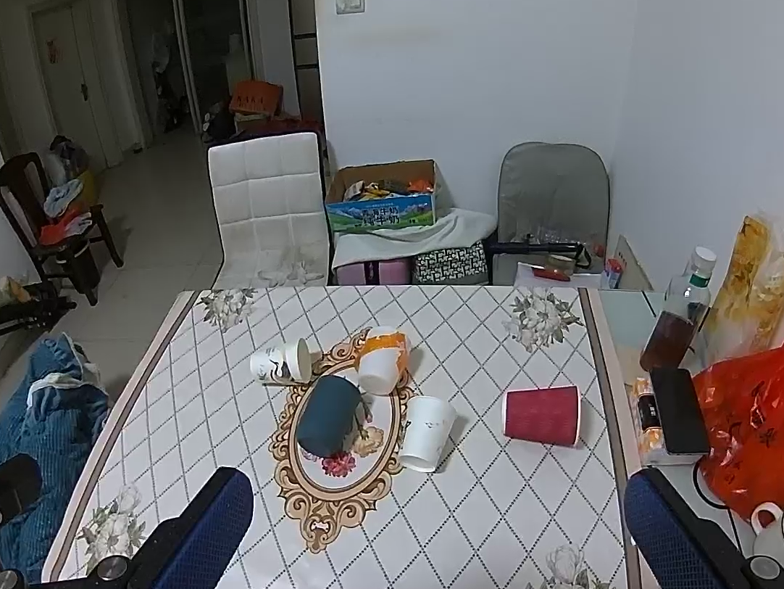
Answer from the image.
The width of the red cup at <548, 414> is 7.7 cm.
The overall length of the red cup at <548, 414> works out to 10.8 cm.
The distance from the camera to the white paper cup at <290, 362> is 66.7 cm.
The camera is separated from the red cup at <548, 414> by 59.0 cm.
